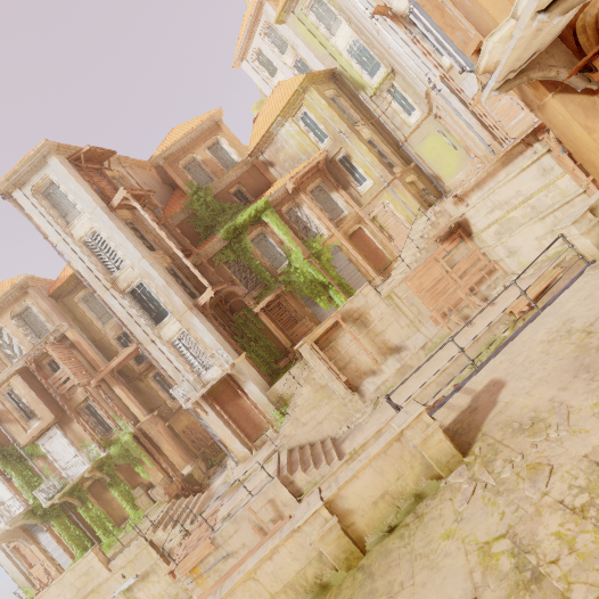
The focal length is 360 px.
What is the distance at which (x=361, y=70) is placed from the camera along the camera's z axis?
24621 millimetres

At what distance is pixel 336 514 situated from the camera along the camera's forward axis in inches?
244

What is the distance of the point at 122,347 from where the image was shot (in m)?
26.1

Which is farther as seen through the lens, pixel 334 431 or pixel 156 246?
pixel 156 246

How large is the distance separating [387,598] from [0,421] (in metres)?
28.1

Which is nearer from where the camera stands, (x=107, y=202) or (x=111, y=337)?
(x=107, y=202)

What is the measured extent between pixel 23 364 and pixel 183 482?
1309 centimetres

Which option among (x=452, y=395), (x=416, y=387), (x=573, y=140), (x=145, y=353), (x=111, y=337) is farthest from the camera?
(x=111, y=337)

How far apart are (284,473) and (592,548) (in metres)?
12.6

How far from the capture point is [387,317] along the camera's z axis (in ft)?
60.5

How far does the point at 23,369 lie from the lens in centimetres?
2362

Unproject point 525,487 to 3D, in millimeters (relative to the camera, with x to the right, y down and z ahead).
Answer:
(3057, 2553, 4917)

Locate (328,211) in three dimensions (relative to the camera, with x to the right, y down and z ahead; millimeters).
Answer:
(1966, -5978, 24844)

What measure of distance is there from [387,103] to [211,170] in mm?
12899

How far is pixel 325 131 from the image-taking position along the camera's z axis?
24.1 m

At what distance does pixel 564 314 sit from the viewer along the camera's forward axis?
7877 millimetres

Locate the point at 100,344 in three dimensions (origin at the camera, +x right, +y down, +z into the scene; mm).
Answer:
(-14159, 3219, 25822)

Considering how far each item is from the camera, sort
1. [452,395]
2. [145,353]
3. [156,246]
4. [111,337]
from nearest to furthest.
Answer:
[452,395] → [145,353] → [156,246] → [111,337]

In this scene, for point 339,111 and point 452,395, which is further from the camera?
point 339,111

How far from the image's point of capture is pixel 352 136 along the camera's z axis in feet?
76.2

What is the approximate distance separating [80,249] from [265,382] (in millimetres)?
12897

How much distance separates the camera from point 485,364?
8525mm

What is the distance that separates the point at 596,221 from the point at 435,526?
7830 mm
